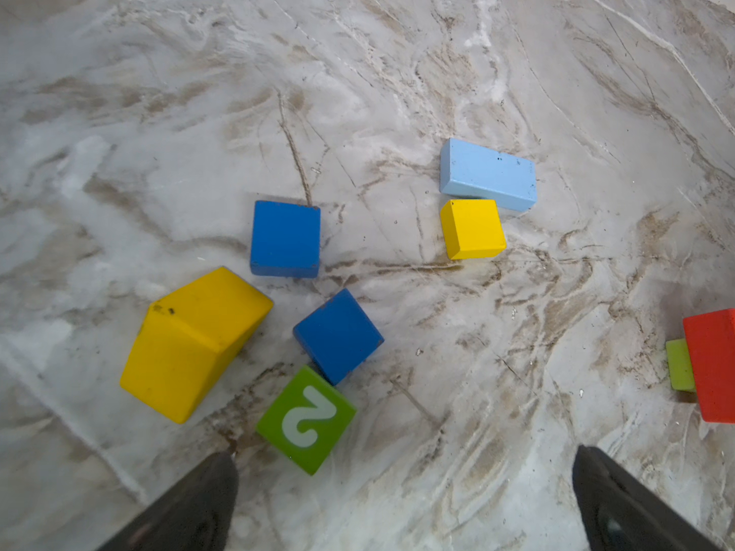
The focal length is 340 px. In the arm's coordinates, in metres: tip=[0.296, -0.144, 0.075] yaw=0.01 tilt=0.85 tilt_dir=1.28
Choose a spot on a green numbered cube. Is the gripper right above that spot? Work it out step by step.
Green numbered cube: pixel (303, 423)
Spot straight below the gripper: (355, 449)
Offset right in the image ≈ -0.025 m
Offset up in the image ≈ 0.012 m
Image right, in the arm's axes = (cos(yaw), sin(yaw)) = (cos(0.01), sin(0.01)) = (1.000, 0.010)
Image up, in the arm's axes = (-sin(yaw), cos(yaw)) = (-0.010, 1.000)
Move = offset right × image right + offset up × image up = -0.025 × (1.000, 0.010) + 0.012 × (-0.010, 1.000) = (-0.025, 0.012) m
Goal = tip + move = (0.296, -0.144) + (-0.025, 0.012) = (0.271, -0.132) m
Length of the move = √((-0.025)² + 0.012²) = 0.028 m
Lined up (within 0.02 m)? 0.028 ≥ 0.02, so no
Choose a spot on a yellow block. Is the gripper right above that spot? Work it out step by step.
Yellow block: pixel (202, 322)
Spot straight below the gripper: (355, 449)
Offset right in the image ≈ -0.065 m
Offset up in the image ≈ 0.046 m
Image right, in the arm's axes = (cos(yaw), sin(yaw)) = (cos(0.01), sin(0.01)) = (1.000, 0.010)
Image up, in the arm's axes = (-sin(yaw), cos(yaw)) = (-0.010, 1.000)
Move = offset right × image right + offset up × image up = -0.065 × (1.000, 0.010) + 0.046 × (-0.010, 1.000) = (-0.065, 0.045) m
Goal = tip + move = (0.296, -0.144) + (-0.065, 0.045) = (0.231, -0.099) m
Length of the move = √((-0.065)² + 0.045²) = 0.079 m
Lined up (within 0.02 m)? 0.079 ≥ 0.02, so no
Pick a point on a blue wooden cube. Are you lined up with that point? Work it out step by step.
Blue wooden cube: pixel (337, 335)
Spot straight below the gripper: (355, 449)
Offset right in the image ≈ -0.013 m
Offset up in the image ≈ 0.046 m
Image right, in the arm's axes = (cos(yaw), sin(yaw)) = (cos(0.01), sin(0.01)) = (1.000, 0.010)
Image up, in the arm's axes = (-sin(yaw), cos(yaw)) = (-0.010, 1.000)
Move = offset right × image right + offset up × image up = -0.013 × (1.000, 0.010) + 0.046 × (-0.010, 1.000) = (-0.013, 0.046) m
Goal = tip + move = (0.296, -0.144) + (-0.013, 0.046) = (0.283, -0.098) m
Length of the move = √((-0.013)² + 0.046²) = 0.048 m
Lined up (within 0.02 m)? 0.048 ≥ 0.02, so no
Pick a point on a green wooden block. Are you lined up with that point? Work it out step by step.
Green wooden block: pixel (678, 356)
Spot straight below the gripper: (355, 449)
Offset right in the image ≈ 0.212 m
Offset up in the image ≈ 0.045 m
Image right, in the arm's axes = (cos(yaw), sin(yaw)) = (cos(0.01), sin(0.01)) = (1.000, 0.010)
Image up, in the arm's axes = (-sin(yaw), cos(yaw)) = (-0.010, 1.000)
Move = offset right × image right + offset up × image up = 0.212 × (1.000, 0.010) + 0.045 × (-0.010, 1.000) = (0.212, 0.047) m
Goal = tip + move = (0.296, -0.144) + (0.212, 0.047) = (0.508, -0.097) m
Length of the move = √(0.212² + 0.047²) = 0.217 m
Lined up (within 0.02 m)? 0.217 ≥ 0.02, so no
